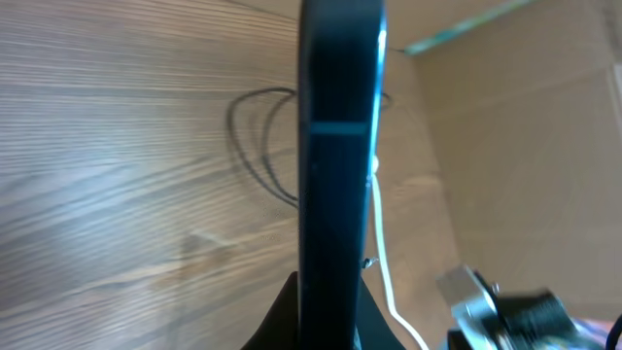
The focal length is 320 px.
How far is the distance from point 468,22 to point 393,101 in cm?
30.8

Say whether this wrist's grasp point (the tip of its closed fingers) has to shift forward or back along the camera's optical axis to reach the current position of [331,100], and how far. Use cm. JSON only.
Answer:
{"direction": "back", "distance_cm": 5.1}

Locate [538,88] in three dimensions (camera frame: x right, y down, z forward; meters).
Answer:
(0.575, -0.219, 0.792)

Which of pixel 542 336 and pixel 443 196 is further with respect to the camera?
pixel 443 196

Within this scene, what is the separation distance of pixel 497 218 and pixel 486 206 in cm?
4.2

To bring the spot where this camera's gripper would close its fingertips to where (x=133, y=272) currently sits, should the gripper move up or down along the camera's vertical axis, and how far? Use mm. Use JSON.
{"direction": "down", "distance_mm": 75}

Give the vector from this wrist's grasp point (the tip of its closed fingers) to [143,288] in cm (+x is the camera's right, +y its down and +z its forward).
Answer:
(-19.0, 9.4, 26.1)

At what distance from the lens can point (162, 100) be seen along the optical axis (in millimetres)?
412

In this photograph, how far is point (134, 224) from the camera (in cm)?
36.1

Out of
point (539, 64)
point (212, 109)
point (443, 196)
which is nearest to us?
point (212, 109)

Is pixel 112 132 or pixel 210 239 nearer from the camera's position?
pixel 112 132

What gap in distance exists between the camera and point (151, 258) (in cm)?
36.7

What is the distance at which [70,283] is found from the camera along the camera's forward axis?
0.311 metres

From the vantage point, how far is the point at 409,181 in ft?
2.747

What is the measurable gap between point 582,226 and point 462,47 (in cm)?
56.2

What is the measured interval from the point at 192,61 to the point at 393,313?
0.618m

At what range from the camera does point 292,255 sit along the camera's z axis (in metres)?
0.515

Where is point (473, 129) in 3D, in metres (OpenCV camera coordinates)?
(0.466, -0.132, 0.905)

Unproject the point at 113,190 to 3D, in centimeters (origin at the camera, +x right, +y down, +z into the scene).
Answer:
(-22.3, 1.6, 35.3)

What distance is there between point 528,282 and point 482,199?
25.3 cm

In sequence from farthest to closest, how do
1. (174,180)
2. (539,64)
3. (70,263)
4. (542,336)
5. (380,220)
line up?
(539,64) → (380,220) → (174,180) → (70,263) → (542,336)

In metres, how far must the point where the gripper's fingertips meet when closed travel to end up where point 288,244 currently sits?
0.426

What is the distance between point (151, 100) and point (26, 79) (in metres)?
0.118

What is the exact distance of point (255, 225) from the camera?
1.562 feet

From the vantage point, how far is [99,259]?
33.2 centimetres

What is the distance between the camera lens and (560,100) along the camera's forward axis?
767mm

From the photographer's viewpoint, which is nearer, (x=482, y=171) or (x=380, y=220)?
(x=380, y=220)
